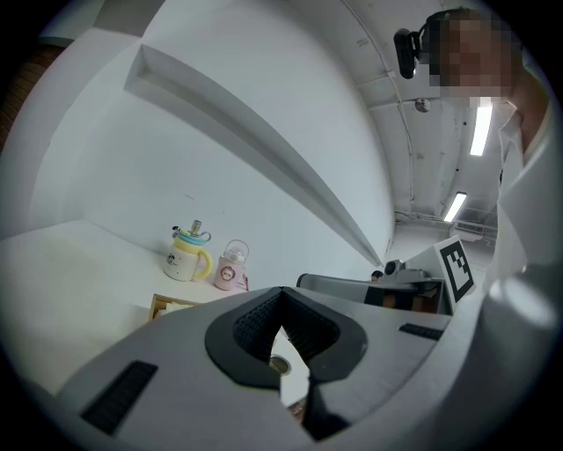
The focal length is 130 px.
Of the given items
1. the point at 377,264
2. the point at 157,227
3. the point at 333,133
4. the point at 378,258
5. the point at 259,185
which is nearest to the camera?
the point at 157,227

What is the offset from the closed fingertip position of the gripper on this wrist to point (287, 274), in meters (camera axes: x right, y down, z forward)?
(0.039, 0.322, 0.848)

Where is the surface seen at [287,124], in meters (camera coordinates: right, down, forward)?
(0.031, -0.490, 0.565)

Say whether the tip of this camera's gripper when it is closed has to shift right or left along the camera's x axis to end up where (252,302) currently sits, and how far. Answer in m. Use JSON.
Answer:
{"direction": "left", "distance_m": 0.027}

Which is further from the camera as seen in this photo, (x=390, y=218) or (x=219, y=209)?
(x=390, y=218)

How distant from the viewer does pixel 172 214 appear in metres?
0.474

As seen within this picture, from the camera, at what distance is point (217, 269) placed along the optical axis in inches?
18.58

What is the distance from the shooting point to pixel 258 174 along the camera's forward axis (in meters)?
0.690

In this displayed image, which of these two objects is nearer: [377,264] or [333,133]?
[333,133]

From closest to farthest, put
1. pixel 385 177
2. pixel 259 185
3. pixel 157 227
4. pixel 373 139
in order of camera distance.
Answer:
pixel 157 227, pixel 259 185, pixel 373 139, pixel 385 177

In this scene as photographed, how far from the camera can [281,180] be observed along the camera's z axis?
789 millimetres

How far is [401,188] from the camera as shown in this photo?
2.346 meters

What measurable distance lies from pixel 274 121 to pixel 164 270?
0.744 m

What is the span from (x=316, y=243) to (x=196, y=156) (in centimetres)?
102.9

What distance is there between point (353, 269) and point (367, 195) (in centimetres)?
117.5

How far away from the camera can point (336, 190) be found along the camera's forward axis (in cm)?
90.9

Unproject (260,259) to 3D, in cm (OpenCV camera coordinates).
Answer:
(-12.2, 21.5, 78.9)

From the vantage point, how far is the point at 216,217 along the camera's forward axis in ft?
1.956

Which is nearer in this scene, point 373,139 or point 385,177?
point 373,139

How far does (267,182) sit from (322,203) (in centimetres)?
54.8

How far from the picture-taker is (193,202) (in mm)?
521

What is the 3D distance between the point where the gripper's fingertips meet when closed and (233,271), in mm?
419

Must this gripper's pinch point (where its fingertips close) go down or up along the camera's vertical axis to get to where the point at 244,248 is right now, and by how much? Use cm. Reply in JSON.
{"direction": "down", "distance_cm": 8.3}

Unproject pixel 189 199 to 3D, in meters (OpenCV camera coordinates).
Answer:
(-0.397, -0.108, 0.508)

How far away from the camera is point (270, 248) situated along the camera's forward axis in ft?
2.700

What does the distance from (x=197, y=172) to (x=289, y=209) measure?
1.872 feet

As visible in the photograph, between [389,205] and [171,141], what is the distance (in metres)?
3.495
